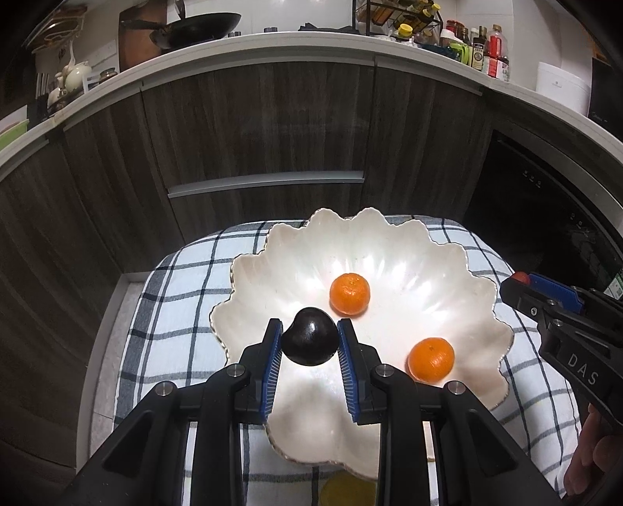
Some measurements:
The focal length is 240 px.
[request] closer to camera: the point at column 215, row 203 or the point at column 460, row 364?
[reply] That's the point at column 460, row 364.
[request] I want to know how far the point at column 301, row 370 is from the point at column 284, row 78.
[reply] About 58.3 cm apart.
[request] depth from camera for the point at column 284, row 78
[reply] Somewhere near 45.7 cm.
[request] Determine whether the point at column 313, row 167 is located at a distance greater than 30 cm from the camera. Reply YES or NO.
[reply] YES
